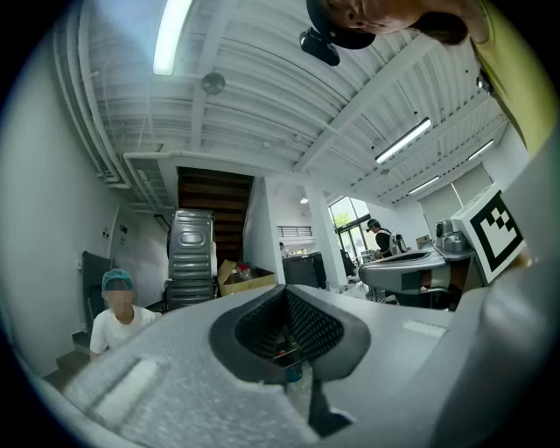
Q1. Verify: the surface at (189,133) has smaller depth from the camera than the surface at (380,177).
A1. Yes.

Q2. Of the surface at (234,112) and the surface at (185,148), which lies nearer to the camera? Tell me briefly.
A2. the surface at (234,112)

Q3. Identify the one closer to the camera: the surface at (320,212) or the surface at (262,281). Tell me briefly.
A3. The surface at (262,281) is the nearer one.

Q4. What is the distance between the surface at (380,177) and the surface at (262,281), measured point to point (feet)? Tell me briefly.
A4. ~11.1 feet

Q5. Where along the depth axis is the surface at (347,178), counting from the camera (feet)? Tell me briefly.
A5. 9.5 feet or so.

